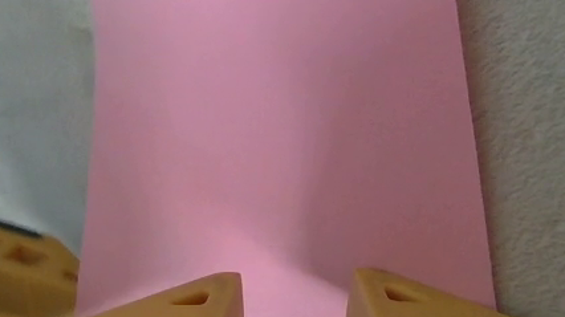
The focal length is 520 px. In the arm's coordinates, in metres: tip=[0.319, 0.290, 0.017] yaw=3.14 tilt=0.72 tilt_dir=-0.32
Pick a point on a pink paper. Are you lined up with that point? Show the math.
Pink paper: pixel (283, 138)
Spot straight below the gripper: (323, 277)
Gap right in the picture ≈ -0.009 m
Gap up in the picture ≈ 0.026 m
Picture right, in the arm's axes = (cos(yaw), sin(yaw)) = (cos(3.14), sin(3.14)) = (-1.000, 0.002)
Picture up, in the arm's axes = (-sin(yaw), cos(yaw)) = (-0.002, -1.000)
Move = gap right × picture right + gap up × picture up = -0.009 × (-1.000, 0.002) + 0.026 × (-0.002, -1.000) = (0.009, -0.026) m
Target = tip + move = (0.319, 0.290) + (0.009, -0.026) = (0.328, 0.264) m
Length of the move = √(0.009² + (-0.026)²) = 0.028 m
Lined up (within 0.02 m)? 0.028 ≥ 0.02, so no
